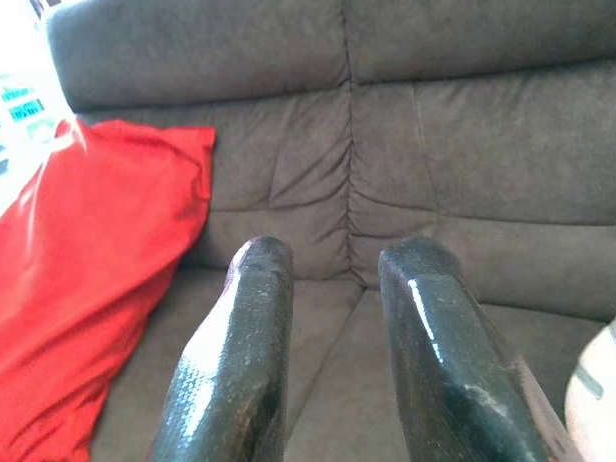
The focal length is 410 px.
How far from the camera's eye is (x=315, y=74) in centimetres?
62.2

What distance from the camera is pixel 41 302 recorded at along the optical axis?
1.878 feet

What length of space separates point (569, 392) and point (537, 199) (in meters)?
0.228

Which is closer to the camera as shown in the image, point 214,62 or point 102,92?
point 214,62

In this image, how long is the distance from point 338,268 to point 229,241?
20.6 cm

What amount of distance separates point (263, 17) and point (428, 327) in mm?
641

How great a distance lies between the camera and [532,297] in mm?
542

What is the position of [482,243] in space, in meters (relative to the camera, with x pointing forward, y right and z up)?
(0.553, 0.237, -0.016)

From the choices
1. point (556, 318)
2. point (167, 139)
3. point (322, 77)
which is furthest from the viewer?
point (167, 139)

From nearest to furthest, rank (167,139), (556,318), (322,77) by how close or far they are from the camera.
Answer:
(556,318), (322,77), (167,139)

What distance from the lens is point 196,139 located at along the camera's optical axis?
0.710m

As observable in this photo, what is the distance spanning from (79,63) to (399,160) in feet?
2.183

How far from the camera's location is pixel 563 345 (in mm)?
495

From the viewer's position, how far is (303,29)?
59.1cm

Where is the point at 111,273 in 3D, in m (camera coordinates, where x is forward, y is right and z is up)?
(0.619, -0.301, -0.064)

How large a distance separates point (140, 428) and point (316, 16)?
0.607 m

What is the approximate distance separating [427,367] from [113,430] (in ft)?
1.898

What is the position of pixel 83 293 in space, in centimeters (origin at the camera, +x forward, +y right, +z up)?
(59.2, -32.9, -9.1)

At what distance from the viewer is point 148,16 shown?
0.688 meters

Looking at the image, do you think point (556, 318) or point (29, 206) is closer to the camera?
point (556, 318)

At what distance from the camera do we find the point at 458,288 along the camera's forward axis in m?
0.070

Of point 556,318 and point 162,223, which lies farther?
point 162,223

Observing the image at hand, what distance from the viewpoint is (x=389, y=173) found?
0.601 meters
